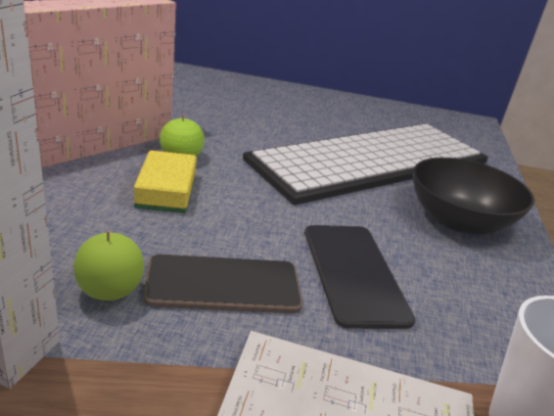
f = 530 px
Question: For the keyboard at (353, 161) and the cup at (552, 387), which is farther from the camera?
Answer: Farther: the keyboard

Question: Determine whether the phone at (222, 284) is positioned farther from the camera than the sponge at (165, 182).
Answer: no

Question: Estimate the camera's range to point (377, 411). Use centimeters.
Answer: That's 40.0 cm.

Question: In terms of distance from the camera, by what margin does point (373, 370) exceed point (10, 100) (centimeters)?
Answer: Depth difference is 13.1 cm.

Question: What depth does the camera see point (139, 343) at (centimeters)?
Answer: The depth is 44.2 cm.

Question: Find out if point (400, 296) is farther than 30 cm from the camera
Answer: yes

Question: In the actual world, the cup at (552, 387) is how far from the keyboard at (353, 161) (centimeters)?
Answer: I'd say 43.4 cm.

